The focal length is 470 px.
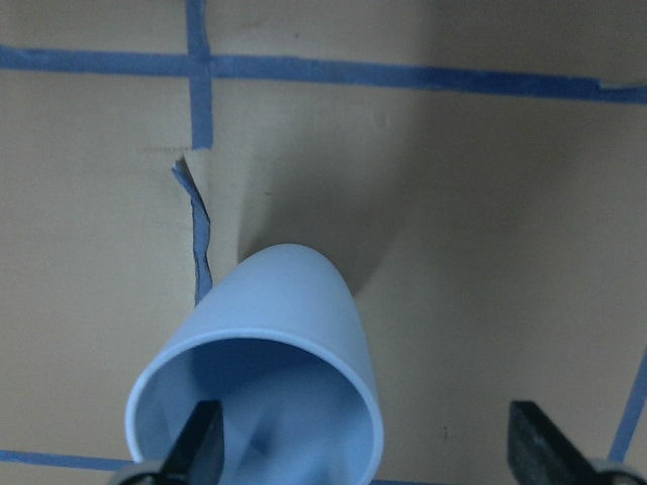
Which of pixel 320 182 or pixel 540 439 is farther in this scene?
pixel 320 182

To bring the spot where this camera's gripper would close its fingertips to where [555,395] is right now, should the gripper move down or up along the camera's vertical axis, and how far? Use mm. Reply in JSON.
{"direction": "down", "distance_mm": 27}

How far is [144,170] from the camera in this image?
225 millimetres

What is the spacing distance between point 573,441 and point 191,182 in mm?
259

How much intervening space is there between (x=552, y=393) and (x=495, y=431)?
3.9 centimetres

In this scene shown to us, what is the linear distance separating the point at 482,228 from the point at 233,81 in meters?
0.137

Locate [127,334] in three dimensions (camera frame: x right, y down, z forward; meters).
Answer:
(-0.109, 0.050, 0.257)

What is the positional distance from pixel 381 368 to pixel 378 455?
0.114 m

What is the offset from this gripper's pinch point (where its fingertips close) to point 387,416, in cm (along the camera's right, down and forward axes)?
(2.3, 4.2, 11.1)

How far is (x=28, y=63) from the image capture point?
209 mm

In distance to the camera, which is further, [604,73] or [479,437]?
[479,437]

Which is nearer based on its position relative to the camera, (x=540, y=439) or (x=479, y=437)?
(x=540, y=439)

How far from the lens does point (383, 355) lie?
0.843ft

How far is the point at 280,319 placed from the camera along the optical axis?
0.147 m

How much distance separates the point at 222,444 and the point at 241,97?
145 mm

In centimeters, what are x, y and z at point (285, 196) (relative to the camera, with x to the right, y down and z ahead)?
(-2.0, -2.3, 22.7)

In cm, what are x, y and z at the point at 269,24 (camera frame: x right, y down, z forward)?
(-2.4, -9.4, 20.1)

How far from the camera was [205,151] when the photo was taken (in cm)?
22.1

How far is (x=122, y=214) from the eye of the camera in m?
0.233

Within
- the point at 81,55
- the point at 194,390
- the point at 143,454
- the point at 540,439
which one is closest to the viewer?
the point at 540,439

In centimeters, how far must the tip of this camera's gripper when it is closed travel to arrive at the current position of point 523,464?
5.1

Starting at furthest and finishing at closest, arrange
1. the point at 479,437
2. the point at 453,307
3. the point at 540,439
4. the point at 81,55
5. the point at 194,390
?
the point at 479,437 → the point at 453,307 → the point at 81,55 → the point at 194,390 → the point at 540,439

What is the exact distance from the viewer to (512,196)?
22.4cm

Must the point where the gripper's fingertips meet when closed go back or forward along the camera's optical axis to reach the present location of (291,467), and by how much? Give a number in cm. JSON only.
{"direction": "forward", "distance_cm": 1.9}

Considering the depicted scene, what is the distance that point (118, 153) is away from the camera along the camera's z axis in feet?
0.729

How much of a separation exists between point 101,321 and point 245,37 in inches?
6.53

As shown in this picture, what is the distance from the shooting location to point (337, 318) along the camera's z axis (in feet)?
0.557
